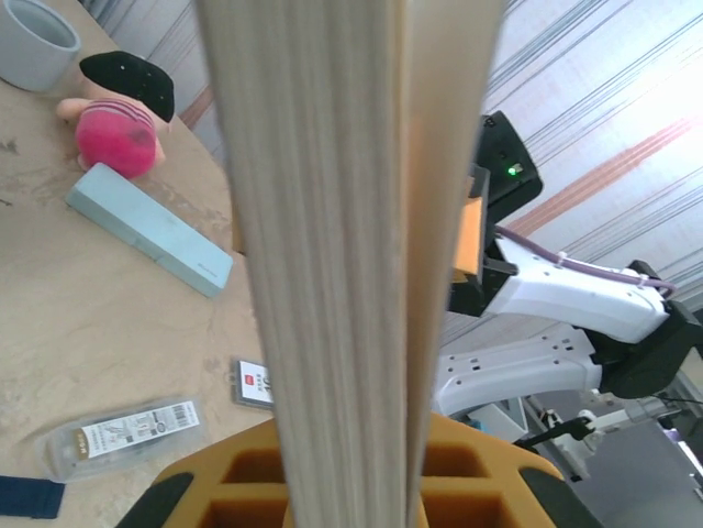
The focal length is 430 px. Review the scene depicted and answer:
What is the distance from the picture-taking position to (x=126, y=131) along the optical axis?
1.600 ft

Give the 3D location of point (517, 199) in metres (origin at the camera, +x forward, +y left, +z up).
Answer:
(0.326, -0.131, 0.047)

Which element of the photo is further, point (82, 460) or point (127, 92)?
point (127, 92)

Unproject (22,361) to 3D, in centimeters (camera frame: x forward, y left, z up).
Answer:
(33.7, 25.8, -8.0)

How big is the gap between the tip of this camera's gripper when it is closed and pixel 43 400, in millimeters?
347

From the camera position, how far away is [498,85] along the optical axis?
0.66m

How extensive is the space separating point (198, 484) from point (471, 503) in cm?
3.9

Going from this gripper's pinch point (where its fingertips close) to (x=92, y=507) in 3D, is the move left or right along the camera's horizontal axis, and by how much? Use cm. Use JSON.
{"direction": "left", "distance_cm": 19.2}

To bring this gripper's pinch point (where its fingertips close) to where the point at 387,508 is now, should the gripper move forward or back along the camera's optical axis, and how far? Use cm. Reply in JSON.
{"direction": "back", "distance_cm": 4.3}

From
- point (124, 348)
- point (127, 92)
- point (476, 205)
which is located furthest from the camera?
point (127, 92)

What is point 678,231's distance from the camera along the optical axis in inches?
27.22

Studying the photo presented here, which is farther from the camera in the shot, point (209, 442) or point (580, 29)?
point (580, 29)

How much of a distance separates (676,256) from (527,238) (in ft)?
0.79

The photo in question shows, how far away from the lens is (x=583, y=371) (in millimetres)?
452

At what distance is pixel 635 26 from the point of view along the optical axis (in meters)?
0.60

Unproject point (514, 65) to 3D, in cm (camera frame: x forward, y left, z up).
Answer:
(64.7, -25.5, 29.8)

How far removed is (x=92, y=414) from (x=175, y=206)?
1.001 feet

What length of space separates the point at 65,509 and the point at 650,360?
0.53 meters

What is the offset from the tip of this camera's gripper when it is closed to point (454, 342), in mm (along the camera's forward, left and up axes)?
(748, -210, -126)

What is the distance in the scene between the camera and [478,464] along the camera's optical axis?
0.07 m

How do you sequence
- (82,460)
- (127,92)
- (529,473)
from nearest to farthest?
(529,473), (82,460), (127,92)

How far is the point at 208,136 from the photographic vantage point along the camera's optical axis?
31.02 inches

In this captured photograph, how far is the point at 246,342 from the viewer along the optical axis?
1.783 feet

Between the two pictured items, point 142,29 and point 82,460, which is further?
point 142,29

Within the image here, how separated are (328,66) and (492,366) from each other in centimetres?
49.9

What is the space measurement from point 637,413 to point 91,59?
78.0cm

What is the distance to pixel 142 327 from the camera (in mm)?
438
